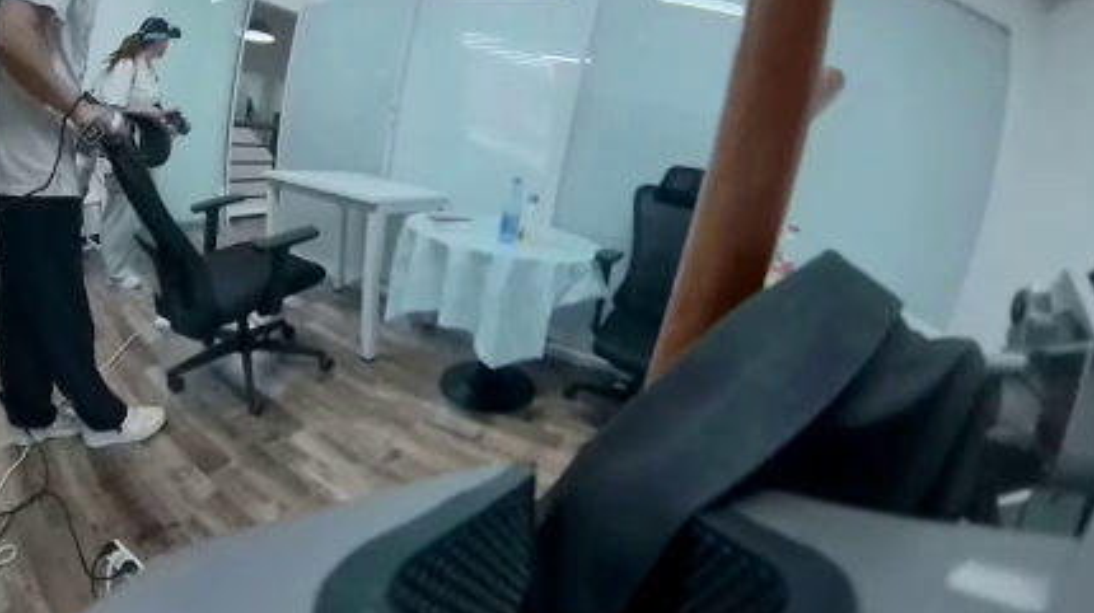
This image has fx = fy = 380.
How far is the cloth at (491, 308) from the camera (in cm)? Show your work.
True size ≈ 37.9 cm
Opposite edges: (481, 360), (505, 245)
Size in pixels = √((505 − 481)² + (360 − 245)²) = 117 px
Distance = focal length × true size ÷ size in pixels = 380 × 37.9 ÷ 117 = 123.1 cm
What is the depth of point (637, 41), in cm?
169.6
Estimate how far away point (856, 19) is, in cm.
143.1
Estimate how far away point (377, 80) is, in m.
2.042
